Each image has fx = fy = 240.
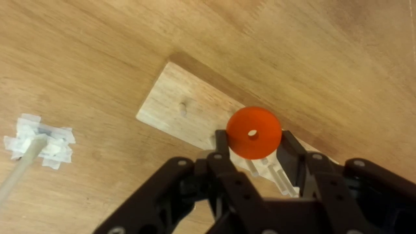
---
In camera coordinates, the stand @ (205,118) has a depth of 210 millimetres.
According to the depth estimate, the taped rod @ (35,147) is 180 millimetres from the camera.
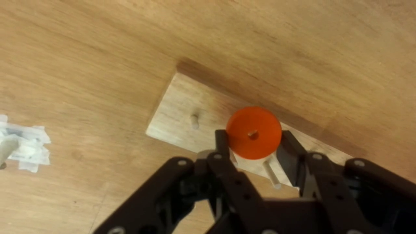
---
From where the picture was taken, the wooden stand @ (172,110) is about 177 millimetres away.
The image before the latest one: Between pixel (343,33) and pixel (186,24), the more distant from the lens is pixel (343,33).
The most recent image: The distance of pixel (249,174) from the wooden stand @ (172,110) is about 105 millimetres.
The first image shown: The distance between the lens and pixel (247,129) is 155 millimetres.
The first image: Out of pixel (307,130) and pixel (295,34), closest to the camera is pixel (295,34).
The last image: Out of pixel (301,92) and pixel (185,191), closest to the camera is pixel (185,191).
